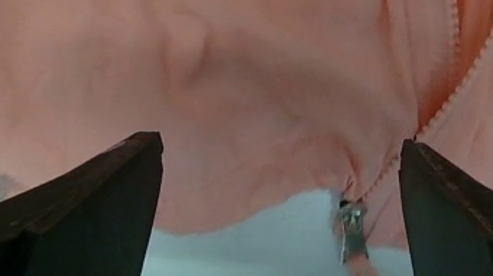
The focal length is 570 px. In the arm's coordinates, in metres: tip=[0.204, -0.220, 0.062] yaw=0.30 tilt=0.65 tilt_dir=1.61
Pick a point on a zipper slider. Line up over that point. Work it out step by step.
Zipper slider: at (349, 231)
Spot straight below the gripper: (255, 100)
Gap right in the image ~ 0.035 m
Gap up in the image ~ -0.055 m
Image right, in the arm's axes = (cos(yaw), sin(yaw)) = (cos(0.30), sin(0.30)) = (0.955, 0.296)
Image up, in the arm's axes = (-sin(yaw), cos(yaw)) = (-0.296, 0.955)
Move = gap right * image right + gap up * image up = 0.035 * (0.955, 0.296) + (-0.055) * (-0.296, 0.955) = (0.050, -0.042) m
Target = tip + move = (0.204, -0.220) + (0.050, -0.042) = (0.254, -0.262) m
Distance to move = sqrt(0.050**2 + (-0.042)**2) = 0.065 m
Lined up before moving (within 0.02 m)? 0.065 >= 0.02, so no
